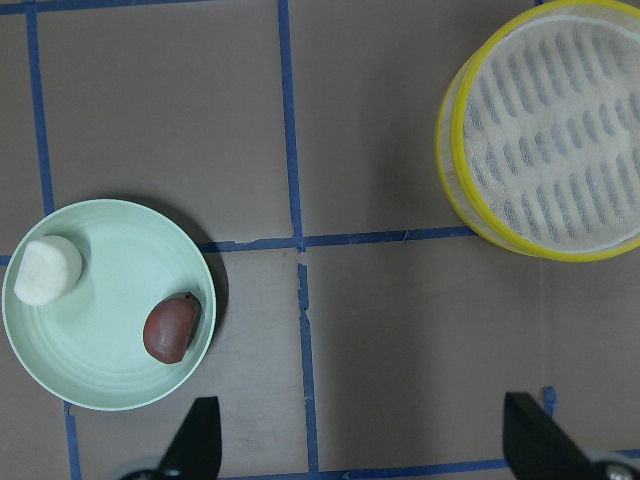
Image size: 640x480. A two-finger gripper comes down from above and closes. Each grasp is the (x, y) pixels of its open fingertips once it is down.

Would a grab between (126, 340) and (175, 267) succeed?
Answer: No

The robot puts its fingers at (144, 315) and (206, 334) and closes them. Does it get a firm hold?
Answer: Yes

